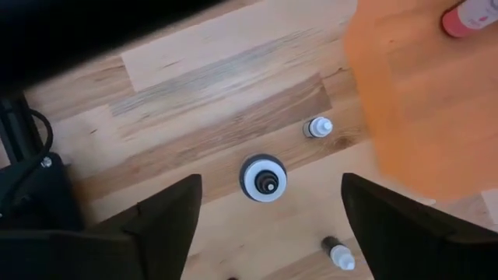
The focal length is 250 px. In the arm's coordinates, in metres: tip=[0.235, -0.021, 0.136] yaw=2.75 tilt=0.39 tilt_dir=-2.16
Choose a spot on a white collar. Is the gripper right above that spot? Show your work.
White collar: at (263, 178)
Where the gripper would land: (260, 175)
Error right in the picture ≈ 0.002 m
Error up in the picture ≈ -0.002 m
Picture right, in the arm's axes = (cos(yaw), sin(yaw)) = (cos(2.75), sin(2.75)) = (-0.924, 0.382)
Picture up, in the arm's axes = (-sin(yaw), cos(yaw)) = (-0.382, -0.924)
Move = error right × picture right + error up × picture up = 0.002 × (-0.924, 0.382) + (-0.002) × (-0.382, -0.924) = (-0.001, 0.003) m
Target = tip + move = (0.235, -0.021) + (-0.001, 0.003) = (0.234, -0.018) m
Length of the move = √((-0.001)² + 0.003²) = 0.003 m
Lined up (within 0.02 m)? 0.003 < 0.02, so yes
